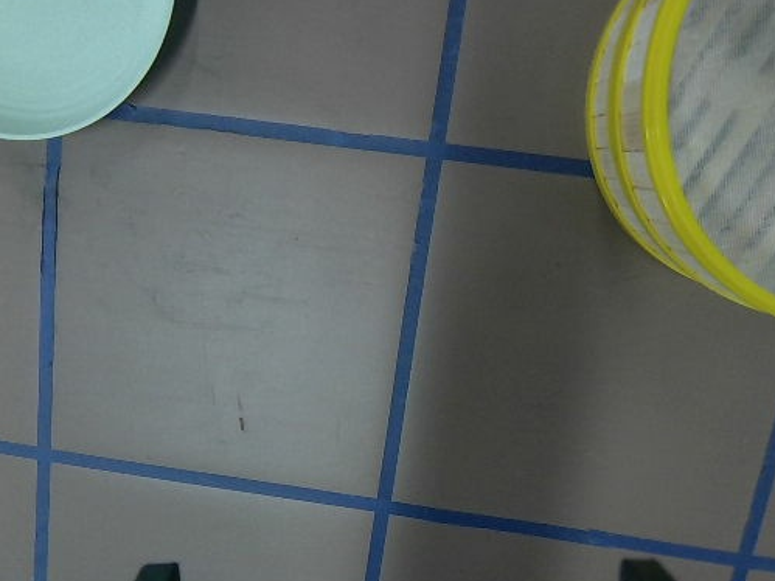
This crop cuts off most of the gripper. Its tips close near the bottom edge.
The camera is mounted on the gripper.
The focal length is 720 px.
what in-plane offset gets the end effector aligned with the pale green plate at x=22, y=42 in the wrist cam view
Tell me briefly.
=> It needs 8.3 in left and 7.8 in up.
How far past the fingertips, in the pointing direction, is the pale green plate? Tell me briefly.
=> Roughly 12.1 in ahead of the tips.
